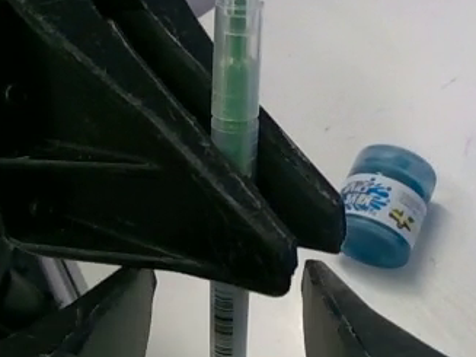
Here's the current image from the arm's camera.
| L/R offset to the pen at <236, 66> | 4 mm right |
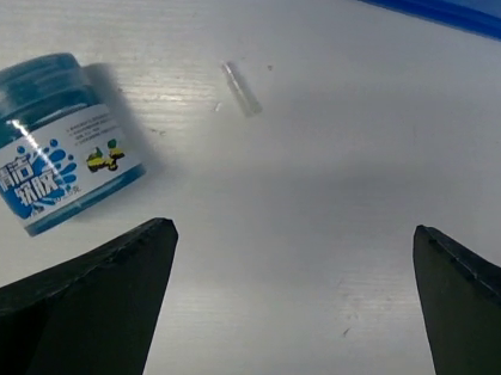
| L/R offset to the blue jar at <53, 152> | 109 mm left |
